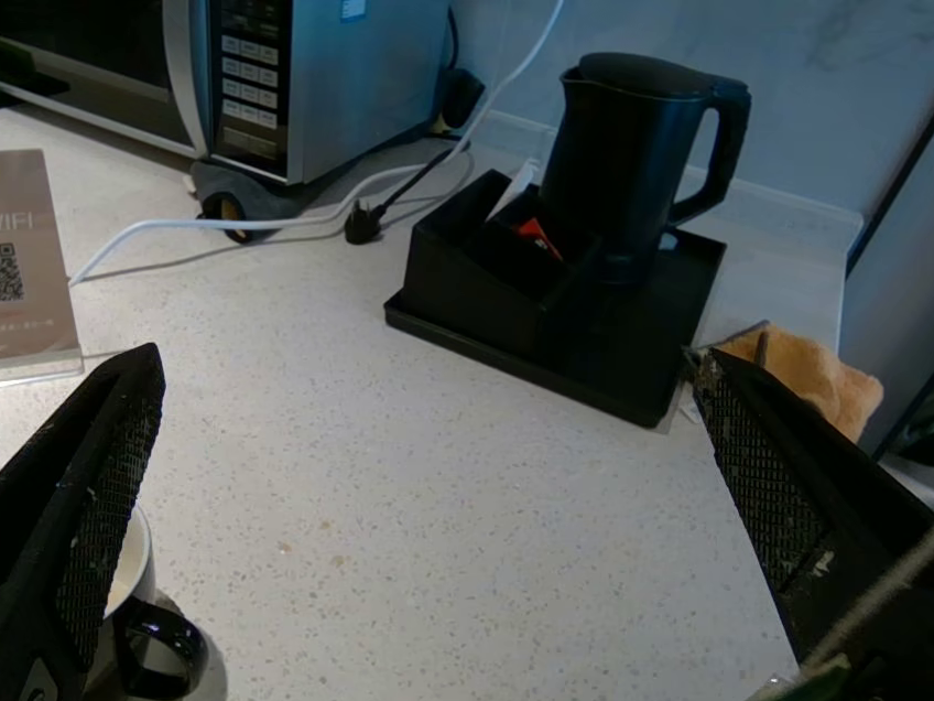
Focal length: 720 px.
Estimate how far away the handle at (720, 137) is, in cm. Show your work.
True size ≈ 12.9 cm
Edge pixels: (692, 217), (740, 82)
Apparent size = √((740 - 692)² + (217 - 82)²) = 143 px
Distance = focal length · true size / apparent size = 720 · 12.9 / 143 = 65.0 cm
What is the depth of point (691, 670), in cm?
38.4
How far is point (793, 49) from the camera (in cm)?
75.6
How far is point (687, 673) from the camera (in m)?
0.38
